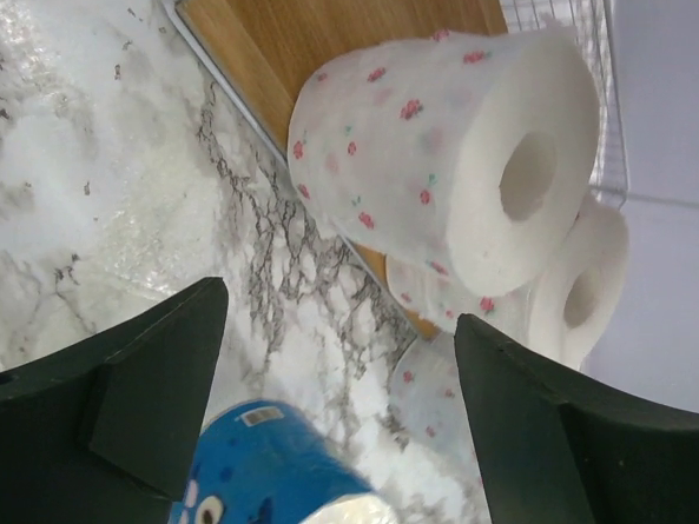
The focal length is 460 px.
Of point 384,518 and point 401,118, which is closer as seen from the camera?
point 401,118

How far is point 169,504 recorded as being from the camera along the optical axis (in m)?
0.109

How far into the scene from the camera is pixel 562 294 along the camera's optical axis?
25.2 centimetres

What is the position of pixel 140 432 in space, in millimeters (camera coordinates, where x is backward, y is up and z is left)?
(-95, -35, 43)

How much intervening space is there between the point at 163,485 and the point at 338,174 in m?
0.151

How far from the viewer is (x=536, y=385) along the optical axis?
0.085 meters

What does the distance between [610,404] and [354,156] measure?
0.156 m

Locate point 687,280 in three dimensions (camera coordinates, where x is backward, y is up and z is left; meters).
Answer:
(-0.505, -0.021, -0.377)

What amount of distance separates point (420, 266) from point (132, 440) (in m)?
0.150

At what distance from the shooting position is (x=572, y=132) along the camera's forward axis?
206mm

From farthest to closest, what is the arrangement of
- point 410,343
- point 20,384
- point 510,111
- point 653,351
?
1. point 653,351
2. point 410,343
3. point 510,111
4. point 20,384

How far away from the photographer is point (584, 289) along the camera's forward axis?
10.68 inches

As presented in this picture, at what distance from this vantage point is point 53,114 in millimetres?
196

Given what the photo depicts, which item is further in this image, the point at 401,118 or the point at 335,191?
the point at 335,191

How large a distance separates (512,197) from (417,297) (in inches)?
4.40

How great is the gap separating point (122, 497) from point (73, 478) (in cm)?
1.8

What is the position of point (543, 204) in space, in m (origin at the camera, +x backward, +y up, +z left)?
(-0.213, 0.027, -0.090)

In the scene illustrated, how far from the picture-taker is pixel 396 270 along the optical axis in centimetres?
31.5

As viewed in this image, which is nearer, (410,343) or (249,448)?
(249,448)

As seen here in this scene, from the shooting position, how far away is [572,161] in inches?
8.46

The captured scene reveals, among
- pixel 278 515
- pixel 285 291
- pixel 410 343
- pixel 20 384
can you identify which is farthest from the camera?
pixel 410 343

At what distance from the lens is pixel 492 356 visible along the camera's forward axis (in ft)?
0.360

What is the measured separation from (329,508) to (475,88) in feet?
0.669
